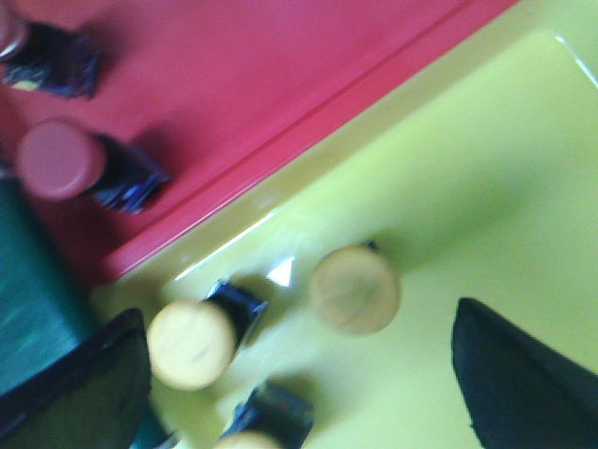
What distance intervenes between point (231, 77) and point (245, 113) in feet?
0.080

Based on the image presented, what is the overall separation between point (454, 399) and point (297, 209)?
0.453 feet

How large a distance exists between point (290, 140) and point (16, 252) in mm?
145

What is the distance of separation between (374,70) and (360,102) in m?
0.018

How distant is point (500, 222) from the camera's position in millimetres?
259

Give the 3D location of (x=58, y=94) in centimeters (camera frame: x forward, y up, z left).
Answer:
(27.3, 7.0, 14.0)

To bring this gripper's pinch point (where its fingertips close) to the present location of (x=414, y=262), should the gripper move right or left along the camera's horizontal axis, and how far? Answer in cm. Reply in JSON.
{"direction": "right", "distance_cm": 6.5}

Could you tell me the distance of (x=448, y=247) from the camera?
26.2cm

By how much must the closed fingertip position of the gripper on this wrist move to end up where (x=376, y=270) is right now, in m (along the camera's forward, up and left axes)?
(0.073, 0.008, -0.030)

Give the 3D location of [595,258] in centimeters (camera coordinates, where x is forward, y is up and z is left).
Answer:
(25.2, -2.4, -16.2)

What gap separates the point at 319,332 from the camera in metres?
0.269

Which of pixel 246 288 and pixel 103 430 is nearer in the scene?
pixel 103 430

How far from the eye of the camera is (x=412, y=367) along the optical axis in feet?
0.857

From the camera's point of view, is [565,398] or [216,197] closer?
[565,398]

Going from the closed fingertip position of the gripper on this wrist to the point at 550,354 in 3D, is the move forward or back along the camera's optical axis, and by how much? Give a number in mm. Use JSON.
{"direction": "back", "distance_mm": 30}

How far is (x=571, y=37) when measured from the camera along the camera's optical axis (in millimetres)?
257

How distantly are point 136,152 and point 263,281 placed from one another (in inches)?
4.12

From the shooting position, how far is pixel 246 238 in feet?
0.911

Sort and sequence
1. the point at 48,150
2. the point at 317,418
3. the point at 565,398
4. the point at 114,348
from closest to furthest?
1. the point at 565,398
2. the point at 114,348
3. the point at 48,150
4. the point at 317,418

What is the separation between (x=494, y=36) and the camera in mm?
252

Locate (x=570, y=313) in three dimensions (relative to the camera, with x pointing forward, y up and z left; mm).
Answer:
(252, -54, -149)

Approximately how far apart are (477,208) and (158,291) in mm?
194

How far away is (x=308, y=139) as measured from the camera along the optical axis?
9.63 inches

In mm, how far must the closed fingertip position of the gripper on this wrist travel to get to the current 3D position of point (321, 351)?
160

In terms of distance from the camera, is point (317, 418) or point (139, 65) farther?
point (139, 65)

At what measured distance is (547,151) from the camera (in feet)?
0.845

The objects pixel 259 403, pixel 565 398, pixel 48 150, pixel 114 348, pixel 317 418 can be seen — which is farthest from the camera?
pixel 317 418
